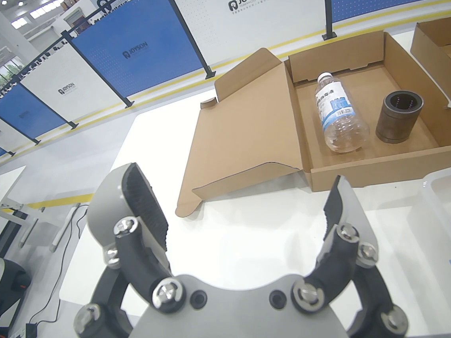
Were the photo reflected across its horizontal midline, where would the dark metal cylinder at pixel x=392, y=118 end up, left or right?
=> Right.
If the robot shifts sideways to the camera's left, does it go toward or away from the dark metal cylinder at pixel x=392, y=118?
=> Away from.
